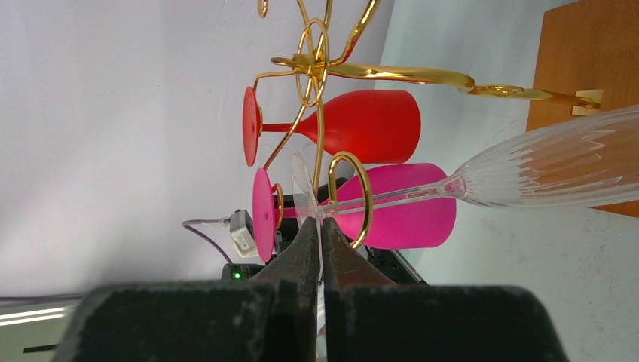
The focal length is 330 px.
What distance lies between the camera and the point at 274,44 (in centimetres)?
66.5

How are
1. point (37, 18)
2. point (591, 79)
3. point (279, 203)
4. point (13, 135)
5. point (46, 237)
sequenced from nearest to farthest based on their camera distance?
point (279, 203)
point (591, 79)
point (37, 18)
point (13, 135)
point (46, 237)

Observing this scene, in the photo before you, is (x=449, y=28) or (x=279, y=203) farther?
(x=449, y=28)

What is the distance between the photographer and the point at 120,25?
56.3 cm

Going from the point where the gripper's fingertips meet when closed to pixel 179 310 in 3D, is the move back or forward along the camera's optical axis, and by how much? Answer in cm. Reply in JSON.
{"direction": "back", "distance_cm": 11.7}

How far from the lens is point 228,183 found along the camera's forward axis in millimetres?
769

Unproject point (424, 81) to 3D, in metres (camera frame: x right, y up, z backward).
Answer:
(0.071, 0.069, -0.224)

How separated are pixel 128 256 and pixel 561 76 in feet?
2.907

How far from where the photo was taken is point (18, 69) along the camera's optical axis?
0.543m

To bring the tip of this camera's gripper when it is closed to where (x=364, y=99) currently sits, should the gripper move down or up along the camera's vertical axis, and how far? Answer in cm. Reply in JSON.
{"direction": "up", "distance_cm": 10.0}

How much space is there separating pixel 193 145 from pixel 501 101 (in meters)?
0.586

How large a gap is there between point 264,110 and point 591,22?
562 millimetres

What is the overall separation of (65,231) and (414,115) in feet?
2.501

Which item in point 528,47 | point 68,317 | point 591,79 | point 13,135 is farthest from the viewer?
point 68,317

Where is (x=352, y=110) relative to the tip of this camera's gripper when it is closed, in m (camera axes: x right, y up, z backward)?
(0.030, 0.087, -0.169)

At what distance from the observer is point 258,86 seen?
27.26 inches

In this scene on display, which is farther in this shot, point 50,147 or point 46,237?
point 46,237

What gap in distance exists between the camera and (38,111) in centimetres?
57.9

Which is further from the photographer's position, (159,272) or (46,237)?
(159,272)

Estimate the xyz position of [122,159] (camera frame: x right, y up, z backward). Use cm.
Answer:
(-41.2, 4.5, -66.4)

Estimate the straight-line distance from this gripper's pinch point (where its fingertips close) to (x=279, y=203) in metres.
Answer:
0.121

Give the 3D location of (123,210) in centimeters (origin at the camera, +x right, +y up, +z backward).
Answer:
(-44.1, -6.3, -71.2)

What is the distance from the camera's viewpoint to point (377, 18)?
2.289 ft

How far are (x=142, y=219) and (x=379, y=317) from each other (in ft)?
2.698

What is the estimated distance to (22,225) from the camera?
65.9 cm

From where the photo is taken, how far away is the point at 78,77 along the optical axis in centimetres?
57.6

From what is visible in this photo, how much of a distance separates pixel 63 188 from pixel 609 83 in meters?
0.880
